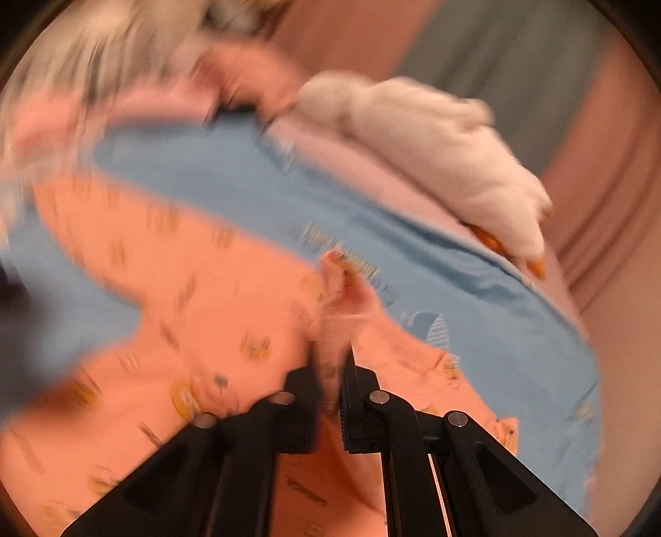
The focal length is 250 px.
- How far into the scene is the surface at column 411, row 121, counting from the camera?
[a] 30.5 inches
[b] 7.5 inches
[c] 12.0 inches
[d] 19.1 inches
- c
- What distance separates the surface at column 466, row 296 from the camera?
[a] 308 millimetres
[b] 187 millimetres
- a
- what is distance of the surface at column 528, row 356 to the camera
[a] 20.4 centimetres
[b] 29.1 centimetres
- b
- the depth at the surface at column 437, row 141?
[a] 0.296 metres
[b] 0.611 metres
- a
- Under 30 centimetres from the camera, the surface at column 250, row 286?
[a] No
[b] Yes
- b
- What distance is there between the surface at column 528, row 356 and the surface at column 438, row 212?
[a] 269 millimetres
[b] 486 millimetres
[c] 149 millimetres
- a
